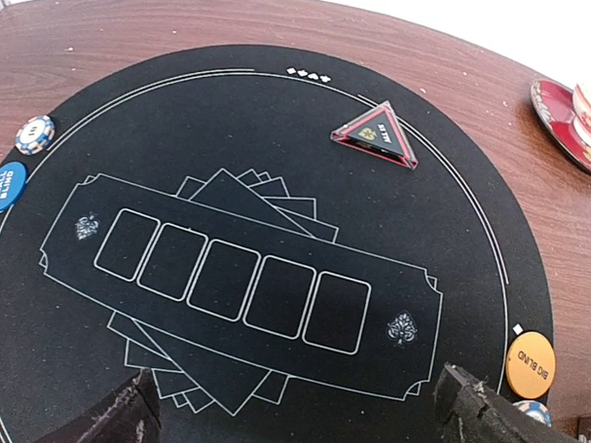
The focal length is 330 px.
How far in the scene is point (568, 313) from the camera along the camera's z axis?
20.0 cm

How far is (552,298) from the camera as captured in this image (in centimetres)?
20.6

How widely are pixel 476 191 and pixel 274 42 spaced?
24.8cm

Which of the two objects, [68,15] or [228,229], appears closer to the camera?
[228,229]

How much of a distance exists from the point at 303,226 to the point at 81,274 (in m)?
0.152

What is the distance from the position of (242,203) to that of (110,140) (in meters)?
0.129

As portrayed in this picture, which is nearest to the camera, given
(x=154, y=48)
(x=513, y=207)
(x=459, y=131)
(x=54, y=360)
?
(x=54, y=360)

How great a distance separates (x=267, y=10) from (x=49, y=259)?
360 mm

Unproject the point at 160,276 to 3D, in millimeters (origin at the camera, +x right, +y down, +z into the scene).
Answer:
(-83, 34, 191)

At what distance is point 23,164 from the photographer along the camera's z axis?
0.716 feet

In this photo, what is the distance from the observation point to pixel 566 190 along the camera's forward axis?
262 mm

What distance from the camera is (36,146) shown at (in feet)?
0.720

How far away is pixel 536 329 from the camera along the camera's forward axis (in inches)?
7.53

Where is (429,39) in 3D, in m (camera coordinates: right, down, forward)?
(0.173, -0.233, 0.356)

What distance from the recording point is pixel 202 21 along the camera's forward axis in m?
0.329

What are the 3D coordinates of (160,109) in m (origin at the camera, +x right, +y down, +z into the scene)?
(-0.115, -0.095, 0.254)

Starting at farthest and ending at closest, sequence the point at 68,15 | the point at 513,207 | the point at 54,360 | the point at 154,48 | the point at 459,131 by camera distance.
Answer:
the point at 68,15 > the point at 154,48 > the point at 459,131 > the point at 513,207 > the point at 54,360

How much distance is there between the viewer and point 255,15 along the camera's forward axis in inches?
13.49

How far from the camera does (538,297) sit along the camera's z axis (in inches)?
8.00

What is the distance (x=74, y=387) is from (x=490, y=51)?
0.581 meters

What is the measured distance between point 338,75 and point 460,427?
0.294m

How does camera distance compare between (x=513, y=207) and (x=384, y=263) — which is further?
(x=513, y=207)

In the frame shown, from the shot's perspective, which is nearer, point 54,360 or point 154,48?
point 54,360
